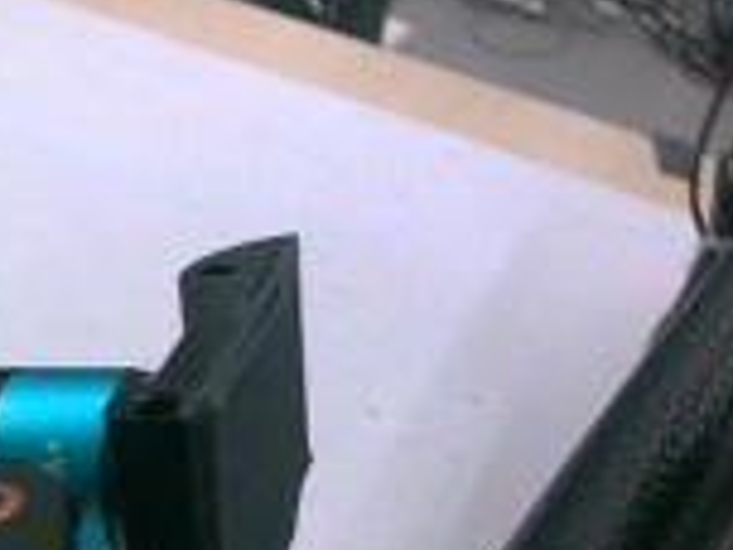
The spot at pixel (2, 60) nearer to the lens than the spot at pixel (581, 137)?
yep
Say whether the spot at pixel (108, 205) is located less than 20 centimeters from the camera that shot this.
nope
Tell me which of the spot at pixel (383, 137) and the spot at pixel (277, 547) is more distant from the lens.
the spot at pixel (383, 137)
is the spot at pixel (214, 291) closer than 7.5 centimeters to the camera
nope
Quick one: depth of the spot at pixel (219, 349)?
8.5 centimeters
